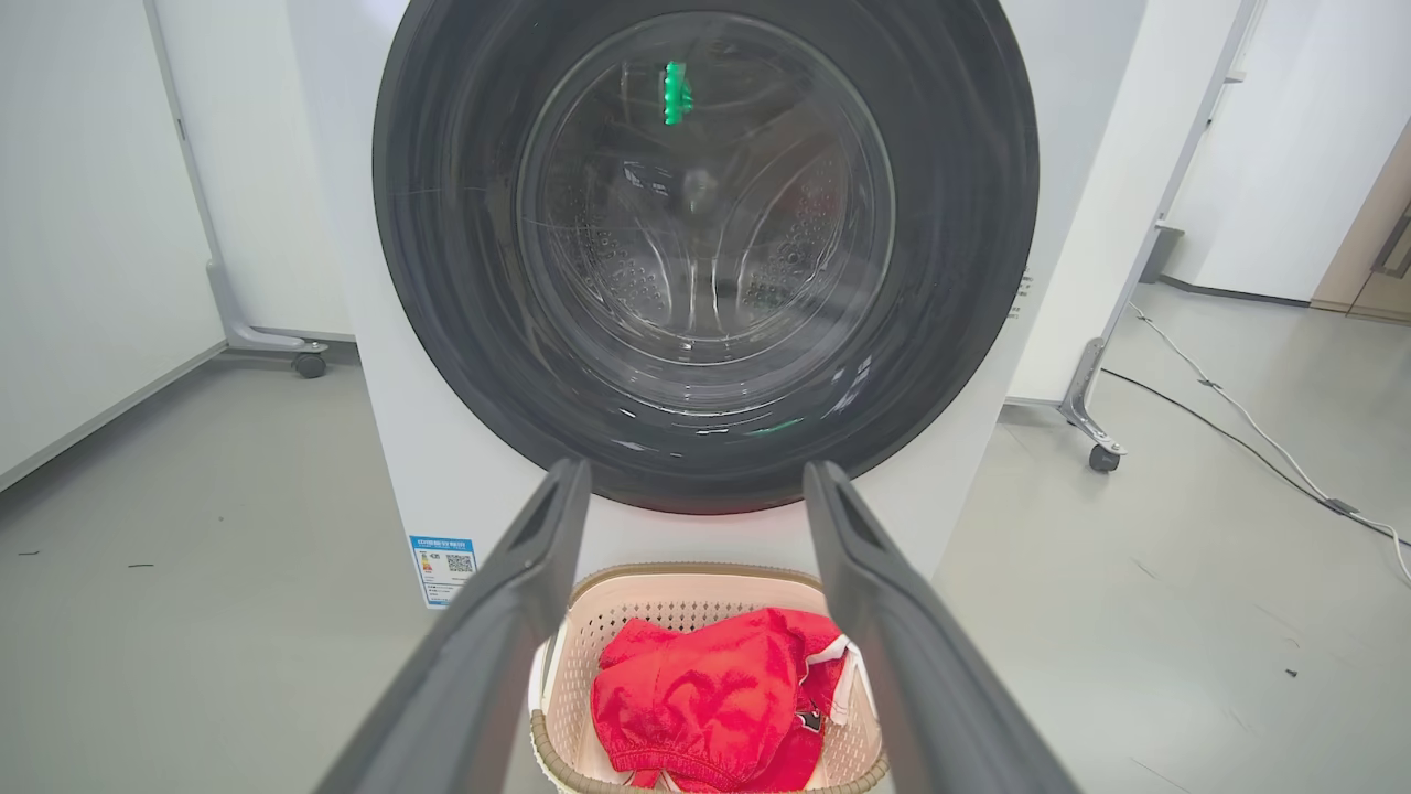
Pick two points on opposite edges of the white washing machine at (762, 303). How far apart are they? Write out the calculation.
Real span: about 57.1 cm
Edge pixels: (348, 303), (1036, 303)
Span in the image = 1036 - 348 = 688 px
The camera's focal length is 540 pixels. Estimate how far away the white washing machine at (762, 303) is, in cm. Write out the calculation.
Distance from the camera = focal length * real span / span in the image = 540 * 57.1 / 688 = 44.8 cm
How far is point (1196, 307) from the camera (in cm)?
257.6
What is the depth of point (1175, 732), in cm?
59.0
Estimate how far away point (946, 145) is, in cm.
35.8
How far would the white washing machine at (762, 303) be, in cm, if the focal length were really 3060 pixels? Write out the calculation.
Distance from the camera = focal length * real span / span in the image = 3060 * 57.1 / 688 = 254.0 cm
